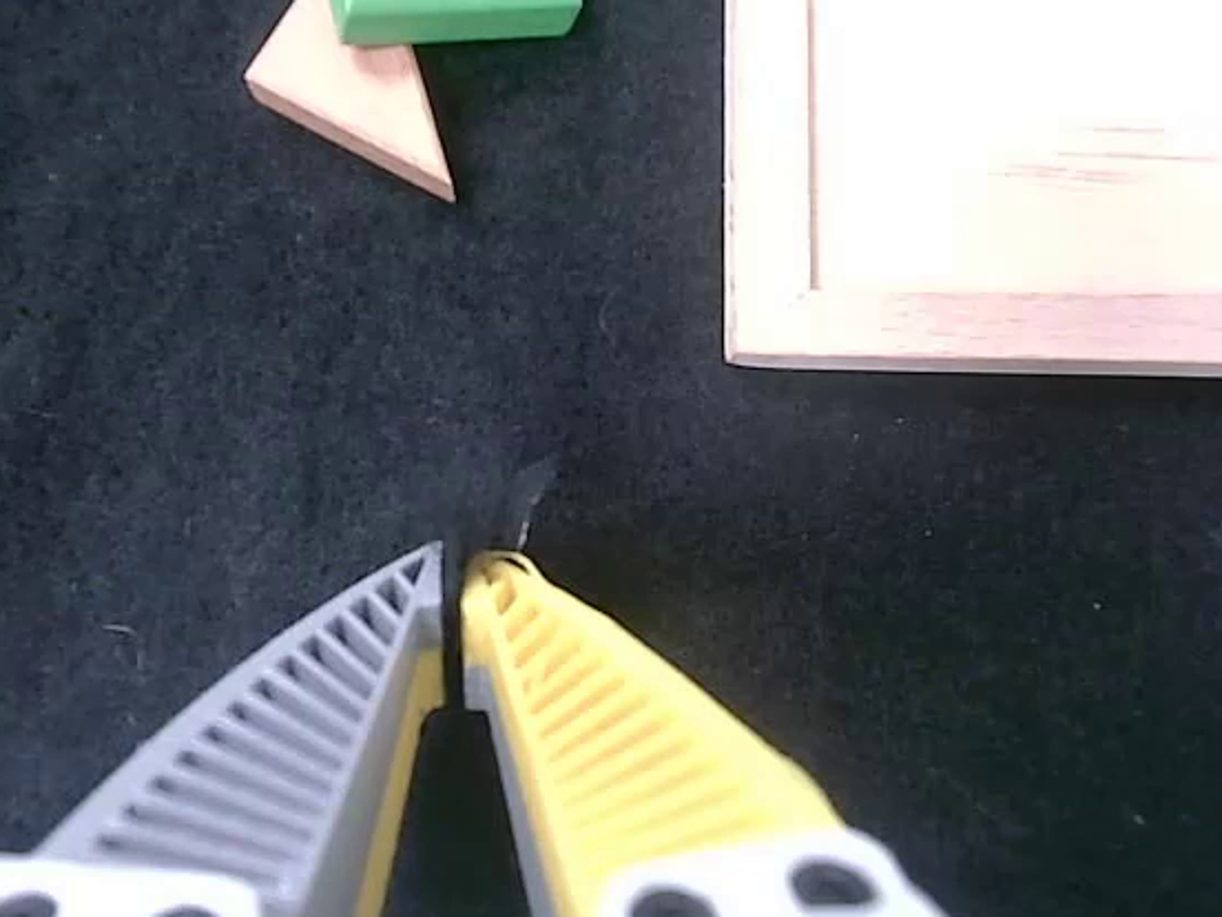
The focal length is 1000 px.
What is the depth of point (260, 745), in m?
0.09
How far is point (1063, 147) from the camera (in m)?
0.14
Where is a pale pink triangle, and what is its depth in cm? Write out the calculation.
Pixel: (361, 107)
Opposite edges: (275, 27), (438, 138)
Apparent size = sqrt((438 - 275)**2 + (138 - 27)**2) = 197 px
Actual size ~ 2.7 cm
Distance from the camera = focal length * actual size / apparent size = 1000 * 2.7 / 197 = 13.7 cm
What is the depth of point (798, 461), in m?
0.14
